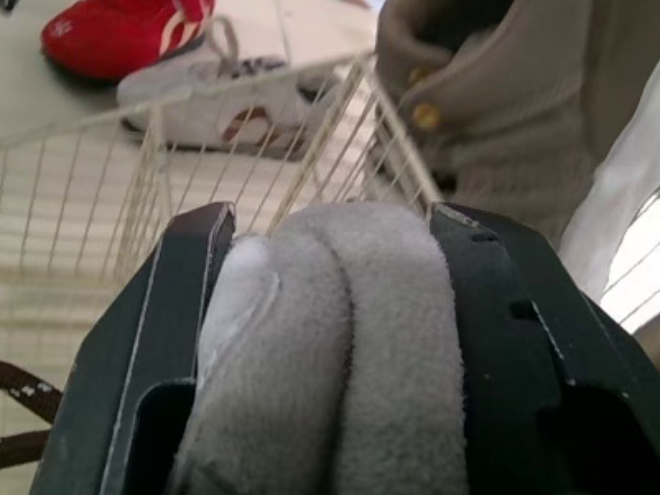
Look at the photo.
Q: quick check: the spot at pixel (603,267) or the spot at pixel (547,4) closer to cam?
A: the spot at pixel (547,4)
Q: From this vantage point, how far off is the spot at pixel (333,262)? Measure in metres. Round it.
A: 0.07 m
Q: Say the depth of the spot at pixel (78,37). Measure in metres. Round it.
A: 0.42 m
